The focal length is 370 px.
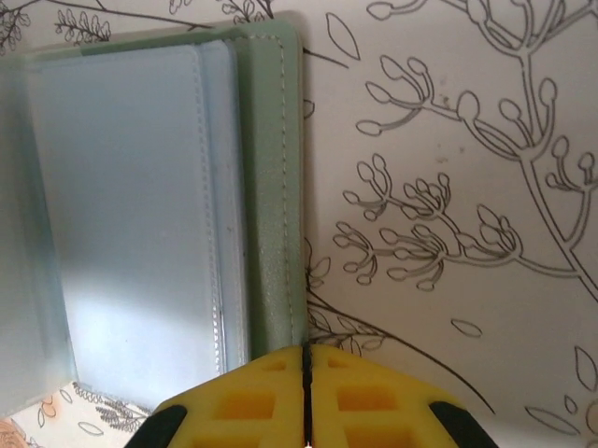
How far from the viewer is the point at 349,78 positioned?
7.8cm

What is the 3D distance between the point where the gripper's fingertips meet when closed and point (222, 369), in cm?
2.2

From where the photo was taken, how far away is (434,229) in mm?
79

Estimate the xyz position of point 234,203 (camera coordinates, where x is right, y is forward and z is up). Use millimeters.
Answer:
(-15, 84, 5)

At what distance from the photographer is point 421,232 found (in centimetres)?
8.0

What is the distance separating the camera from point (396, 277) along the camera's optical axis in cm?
8.4

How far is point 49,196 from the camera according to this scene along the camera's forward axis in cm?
10.1

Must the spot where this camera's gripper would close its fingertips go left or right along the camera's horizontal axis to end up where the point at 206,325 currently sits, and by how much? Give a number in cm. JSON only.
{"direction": "left", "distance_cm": 2.6}

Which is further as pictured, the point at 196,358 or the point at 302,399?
the point at 196,358

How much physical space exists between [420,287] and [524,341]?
0.080ft

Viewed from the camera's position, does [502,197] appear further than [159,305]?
No

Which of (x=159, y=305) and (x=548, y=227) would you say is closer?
(x=548, y=227)

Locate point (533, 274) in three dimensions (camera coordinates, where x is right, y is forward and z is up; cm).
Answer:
(4.8, 7.5, -1.1)

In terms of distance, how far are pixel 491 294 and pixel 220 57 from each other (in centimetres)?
7.8

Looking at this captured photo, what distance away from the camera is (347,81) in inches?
3.07

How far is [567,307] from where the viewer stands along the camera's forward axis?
0.074 m

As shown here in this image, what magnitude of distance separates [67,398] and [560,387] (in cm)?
15.5

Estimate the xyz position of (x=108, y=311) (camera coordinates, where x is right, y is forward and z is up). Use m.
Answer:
(-0.055, 0.103, -0.025)

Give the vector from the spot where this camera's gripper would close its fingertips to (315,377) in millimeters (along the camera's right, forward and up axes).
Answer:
(2, -21, 5)

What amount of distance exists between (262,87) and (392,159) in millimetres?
33

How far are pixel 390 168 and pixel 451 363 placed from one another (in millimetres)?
48

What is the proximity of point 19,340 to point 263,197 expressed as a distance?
0.086m

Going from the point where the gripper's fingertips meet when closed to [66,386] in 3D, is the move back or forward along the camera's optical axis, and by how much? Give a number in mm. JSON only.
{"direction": "forward", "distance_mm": 38}

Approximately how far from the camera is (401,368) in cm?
8.9

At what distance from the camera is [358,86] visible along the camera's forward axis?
0.254ft
